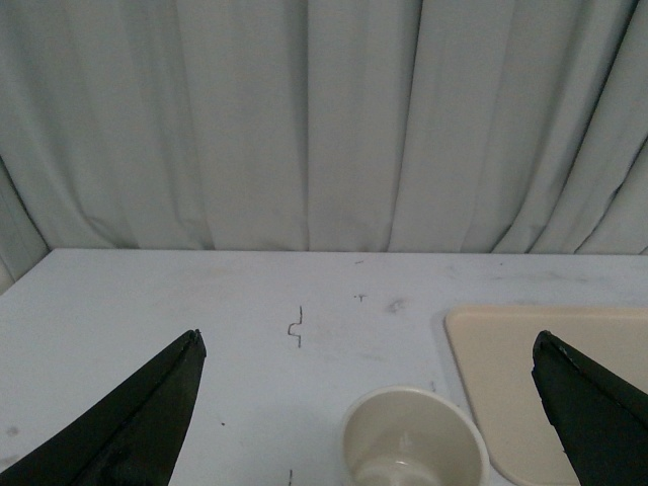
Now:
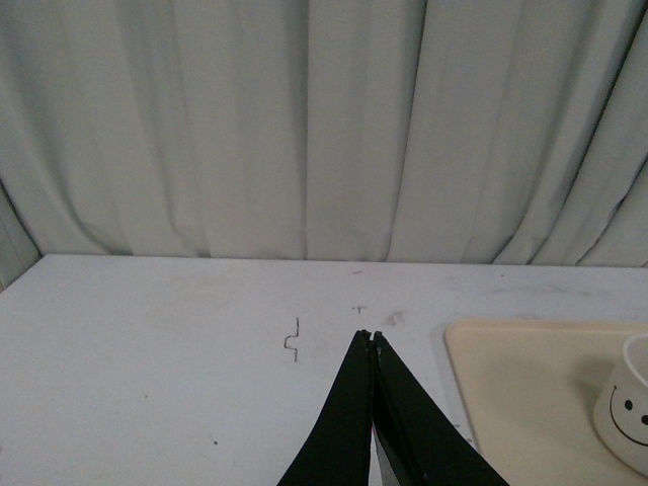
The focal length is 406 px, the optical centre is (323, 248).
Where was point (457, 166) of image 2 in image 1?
[455, 156]
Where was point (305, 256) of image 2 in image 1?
[307, 247]
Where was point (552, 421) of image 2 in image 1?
hidden
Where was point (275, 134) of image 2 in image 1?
[277, 126]
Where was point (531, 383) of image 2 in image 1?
[529, 365]
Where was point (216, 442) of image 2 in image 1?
[223, 423]
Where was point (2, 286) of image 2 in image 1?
[13, 279]
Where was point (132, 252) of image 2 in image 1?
[138, 245]
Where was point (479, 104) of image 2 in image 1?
[476, 94]
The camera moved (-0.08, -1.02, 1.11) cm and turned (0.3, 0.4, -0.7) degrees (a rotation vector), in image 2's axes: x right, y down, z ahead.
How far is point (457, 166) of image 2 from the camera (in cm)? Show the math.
Same point in image 1: (455, 156)
Lens distortion: small
Without the rotation = (455, 156) rotated by (-0.3, -0.4, 0.7) degrees = (453, 160)
Disparity in y = 160 - 166 = -6 px, too small to triangulate
Depth by eye ~ 48.8 cm
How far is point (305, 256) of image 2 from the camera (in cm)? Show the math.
Same point in image 1: (307, 247)
Lens distortion: small
Without the rotation = (307, 247) rotated by (-0.3, -0.4, 0.7) degrees = (304, 249)
Disparity in y = 249 - 256 = -7 px, too small to triangulate
Depth by eye ~ 58.5 cm
